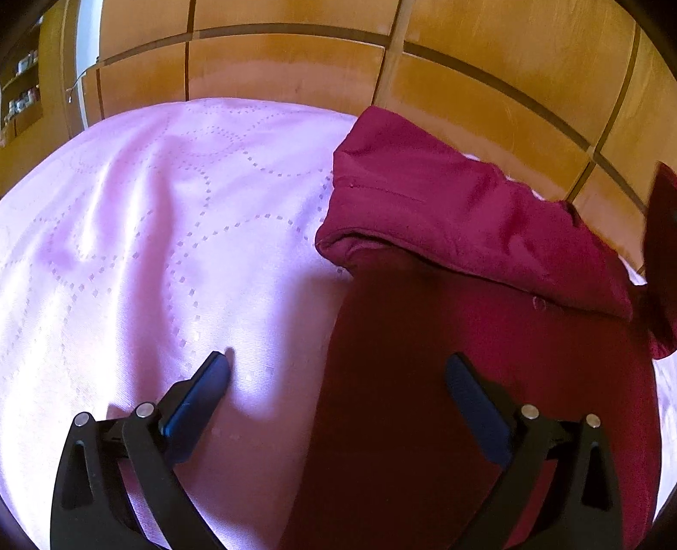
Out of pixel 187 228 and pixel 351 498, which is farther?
pixel 187 228

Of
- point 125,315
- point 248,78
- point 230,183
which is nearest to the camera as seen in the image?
point 125,315

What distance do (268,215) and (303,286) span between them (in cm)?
5.7

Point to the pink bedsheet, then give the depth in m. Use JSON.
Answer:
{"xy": [164, 235], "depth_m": 0.134}

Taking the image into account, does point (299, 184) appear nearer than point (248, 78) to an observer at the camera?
Yes

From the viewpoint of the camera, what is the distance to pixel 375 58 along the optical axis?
302mm

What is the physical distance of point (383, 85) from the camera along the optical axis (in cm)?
33.6

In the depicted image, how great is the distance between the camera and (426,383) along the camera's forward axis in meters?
0.105

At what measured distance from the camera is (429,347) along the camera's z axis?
11.6 centimetres

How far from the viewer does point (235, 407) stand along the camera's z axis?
0.090 m

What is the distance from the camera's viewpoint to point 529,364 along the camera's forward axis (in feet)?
0.381

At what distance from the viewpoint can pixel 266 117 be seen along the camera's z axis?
0.272 m

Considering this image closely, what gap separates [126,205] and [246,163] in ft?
0.342

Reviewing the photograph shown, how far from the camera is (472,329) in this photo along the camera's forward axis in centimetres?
12.5

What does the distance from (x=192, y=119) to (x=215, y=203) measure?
0.659ft

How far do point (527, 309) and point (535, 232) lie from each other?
97 mm

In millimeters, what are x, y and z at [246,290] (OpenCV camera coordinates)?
(-46, 7, 127)

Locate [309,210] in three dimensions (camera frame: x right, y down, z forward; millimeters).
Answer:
(-19, -42, 170)

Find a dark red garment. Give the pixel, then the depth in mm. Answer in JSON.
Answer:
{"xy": [457, 235], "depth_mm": 147}
